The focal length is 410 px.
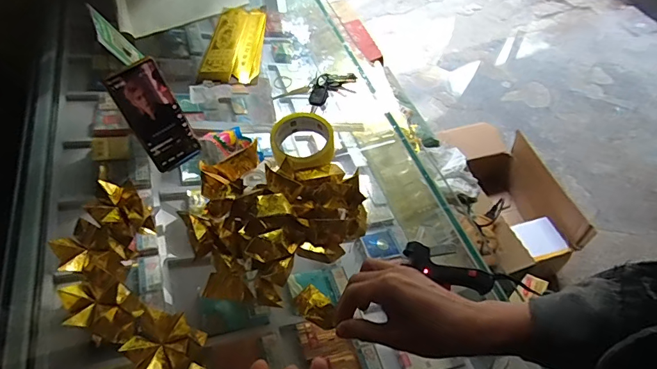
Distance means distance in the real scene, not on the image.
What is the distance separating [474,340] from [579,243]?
41.93 inches

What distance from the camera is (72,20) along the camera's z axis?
90.9cm

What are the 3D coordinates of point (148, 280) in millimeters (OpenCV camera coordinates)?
(-254, 135, 576)

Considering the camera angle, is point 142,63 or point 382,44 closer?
point 142,63

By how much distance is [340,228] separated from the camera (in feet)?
1.746

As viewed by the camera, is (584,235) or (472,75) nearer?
(584,235)

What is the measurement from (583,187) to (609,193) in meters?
0.088

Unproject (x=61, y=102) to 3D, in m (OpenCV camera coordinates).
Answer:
(-0.510, -0.157, 0.769)

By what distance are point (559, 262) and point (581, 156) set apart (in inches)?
20.34

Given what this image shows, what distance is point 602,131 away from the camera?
1662 millimetres

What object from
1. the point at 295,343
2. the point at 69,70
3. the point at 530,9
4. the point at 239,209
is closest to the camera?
the point at 239,209

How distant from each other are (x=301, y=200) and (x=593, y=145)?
58.89 inches

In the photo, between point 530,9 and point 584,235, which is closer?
point 584,235

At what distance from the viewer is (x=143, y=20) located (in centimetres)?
84.5

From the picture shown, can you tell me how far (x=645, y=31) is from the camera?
1.928m

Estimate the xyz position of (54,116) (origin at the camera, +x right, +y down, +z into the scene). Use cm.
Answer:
(-50.7, -12.5, 74.6)

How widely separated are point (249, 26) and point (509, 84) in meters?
1.320

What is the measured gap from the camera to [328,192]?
542mm

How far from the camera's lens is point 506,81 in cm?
179.6

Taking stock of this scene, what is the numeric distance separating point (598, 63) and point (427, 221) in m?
1.517

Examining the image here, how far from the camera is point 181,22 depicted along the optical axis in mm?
842

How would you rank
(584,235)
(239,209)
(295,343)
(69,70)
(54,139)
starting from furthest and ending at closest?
1. (584,235)
2. (69,70)
3. (54,139)
4. (295,343)
5. (239,209)

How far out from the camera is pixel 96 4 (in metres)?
0.930
